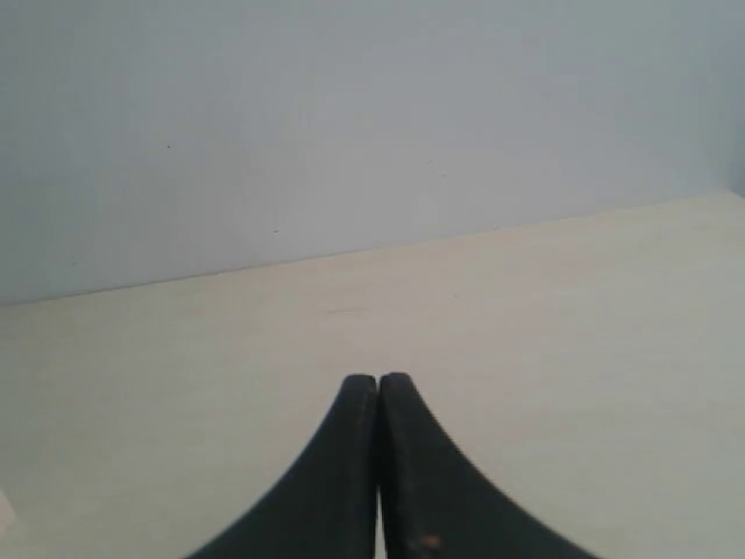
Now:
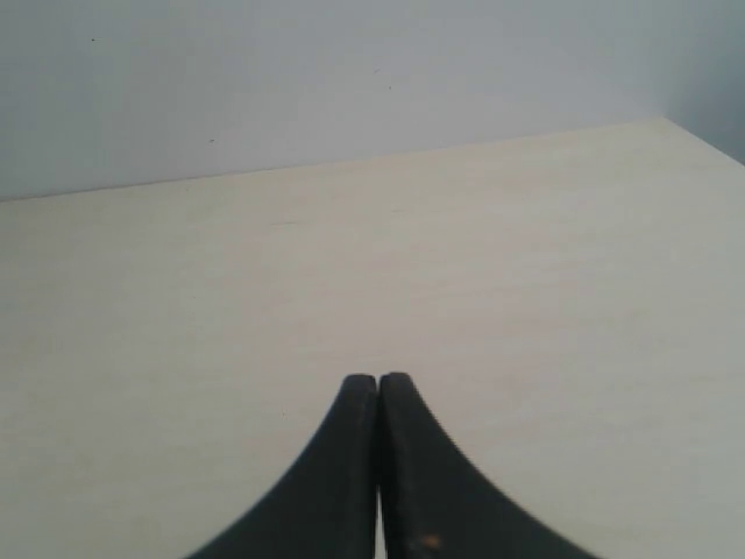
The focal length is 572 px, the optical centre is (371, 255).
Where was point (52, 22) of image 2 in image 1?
[134, 131]
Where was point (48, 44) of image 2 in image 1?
[129, 151]
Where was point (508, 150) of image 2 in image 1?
[565, 229]
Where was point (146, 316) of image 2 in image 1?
[215, 408]
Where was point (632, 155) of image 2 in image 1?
[697, 231]
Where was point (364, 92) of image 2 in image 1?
[419, 179]
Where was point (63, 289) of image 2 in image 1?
[138, 381]
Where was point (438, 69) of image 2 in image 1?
[490, 154]
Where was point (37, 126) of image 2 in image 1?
[117, 223]
